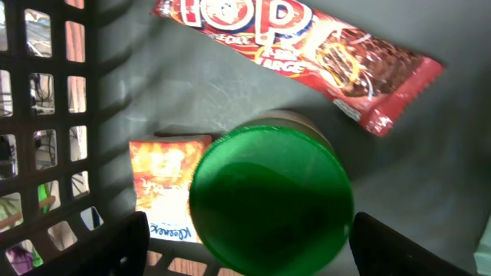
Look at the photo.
Using the camera on my hand, how far up or down is the chocolate bar at (307, 53) from where I point? Tell me briefly. -> Around 5.3 cm up, I think.
Is the basket at (46, 115) less than 20 cm from the gripper's fingertips? Return a boolean. -> True
To center the green-lidded jar at (270, 205) on the gripper's axis, what sideways and vertical motion is required? Tell me briefly. -> 0.9 cm right and 1.1 cm up in the gripper frame.
The orange packet at (165, 182) - right of the hand or not? Return a boolean. -> False
How far is the chocolate bar at (307, 53) from me, looking through this camera? Tell me briefly. -> Roughly 14.3 cm from the viewpoint.
The orange packet at (165, 182): how far in front of the fingers, along the direction the hand points? Tell me briefly. -> About 6.3 cm along the axis.
